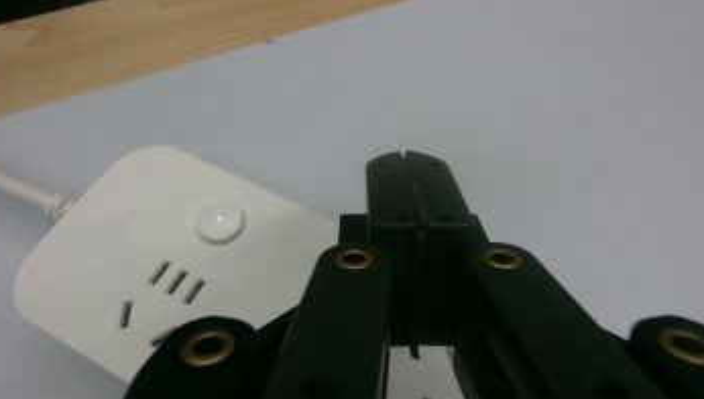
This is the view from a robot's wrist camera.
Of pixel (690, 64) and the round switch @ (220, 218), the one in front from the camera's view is the round switch @ (220, 218).
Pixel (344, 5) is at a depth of 11 in.
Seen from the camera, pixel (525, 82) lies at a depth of 8 in.
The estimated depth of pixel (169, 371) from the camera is 2 in.
